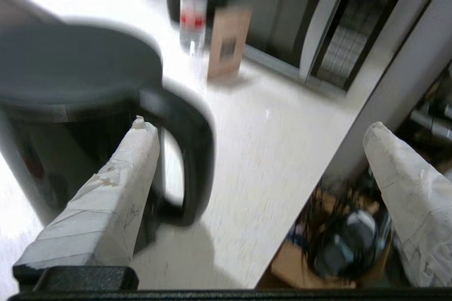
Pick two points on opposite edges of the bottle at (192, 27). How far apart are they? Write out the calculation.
True size ~ 5.6 cm
Edges: (180, 27), (205, 28)
Apparent size = sqrt((205 - 180)**2 + (28 - 27)**2) = 25 px
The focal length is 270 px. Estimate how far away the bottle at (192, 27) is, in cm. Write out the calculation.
Distance = focal length * true size / apparent size = 270 * 5.6 / 25 = 60.5 cm
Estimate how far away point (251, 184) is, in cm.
42.5
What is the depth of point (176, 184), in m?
0.387
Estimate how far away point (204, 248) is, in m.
0.338
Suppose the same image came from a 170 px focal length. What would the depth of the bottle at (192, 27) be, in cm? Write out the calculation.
Distance = focal length * true size / apparent size = 170 * 5.6 / 25 = 38.1 cm
